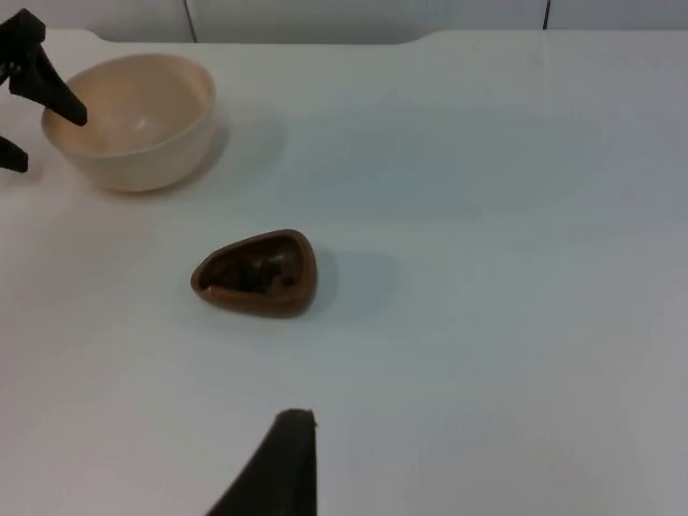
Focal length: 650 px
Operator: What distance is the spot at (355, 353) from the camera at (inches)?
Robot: 18.1 in
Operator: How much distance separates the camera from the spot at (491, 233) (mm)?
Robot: 524 mm
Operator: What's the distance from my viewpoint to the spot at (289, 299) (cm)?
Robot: 46.5 cm
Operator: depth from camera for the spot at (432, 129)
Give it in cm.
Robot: 61.5 cm
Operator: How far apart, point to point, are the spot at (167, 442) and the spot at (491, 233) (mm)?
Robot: 289 mm
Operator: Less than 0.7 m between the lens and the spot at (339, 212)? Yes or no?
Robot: Yes
